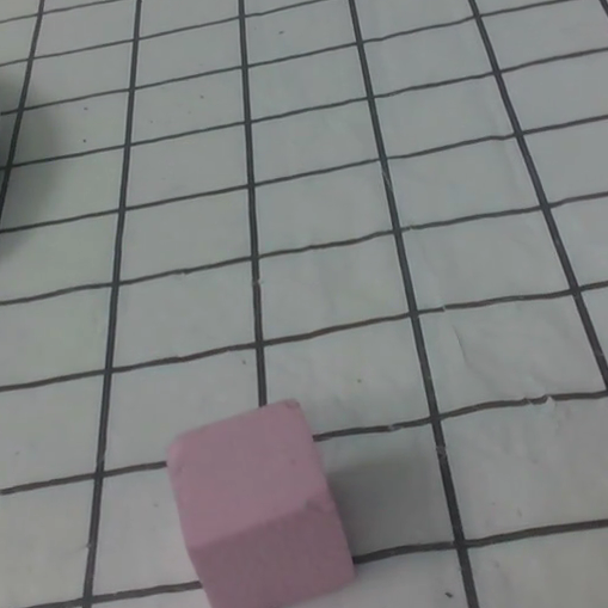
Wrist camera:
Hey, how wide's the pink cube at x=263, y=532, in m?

The pink cube at x=263, y=532: about 0.034 m.

